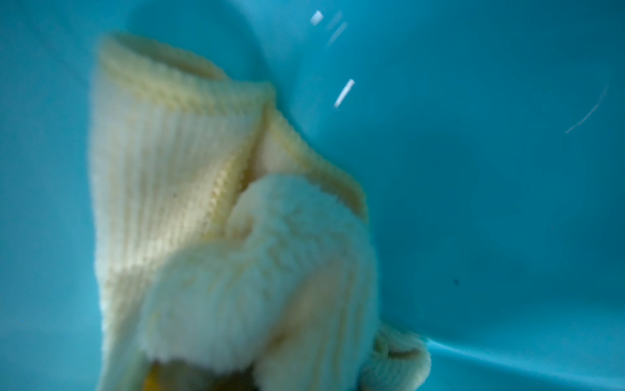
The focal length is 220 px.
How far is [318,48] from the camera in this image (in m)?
0.066

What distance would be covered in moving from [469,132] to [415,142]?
0.014 meters

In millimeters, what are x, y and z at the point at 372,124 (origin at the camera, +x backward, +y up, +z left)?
(-70, 20, -21)

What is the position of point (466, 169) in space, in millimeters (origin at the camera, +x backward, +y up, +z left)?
(-66, 6, -48)

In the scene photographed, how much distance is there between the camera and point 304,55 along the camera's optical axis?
6.7 cm

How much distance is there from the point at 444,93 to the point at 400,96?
0.011 meters

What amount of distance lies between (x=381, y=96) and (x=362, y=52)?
0.013 meters

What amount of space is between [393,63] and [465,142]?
0.030m

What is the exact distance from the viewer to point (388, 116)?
0.068 metres

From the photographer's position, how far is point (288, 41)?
6.6 centimetres

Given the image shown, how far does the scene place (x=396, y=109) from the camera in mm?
66

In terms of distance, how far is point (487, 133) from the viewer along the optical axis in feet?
0.198

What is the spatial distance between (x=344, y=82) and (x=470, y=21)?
0.106 feet

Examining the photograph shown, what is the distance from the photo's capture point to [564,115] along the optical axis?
53 millimetres

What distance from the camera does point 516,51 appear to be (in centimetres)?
5.2

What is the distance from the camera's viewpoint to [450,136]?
0.064m

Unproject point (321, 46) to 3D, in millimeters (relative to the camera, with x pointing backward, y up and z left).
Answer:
(-65, 40, -4)
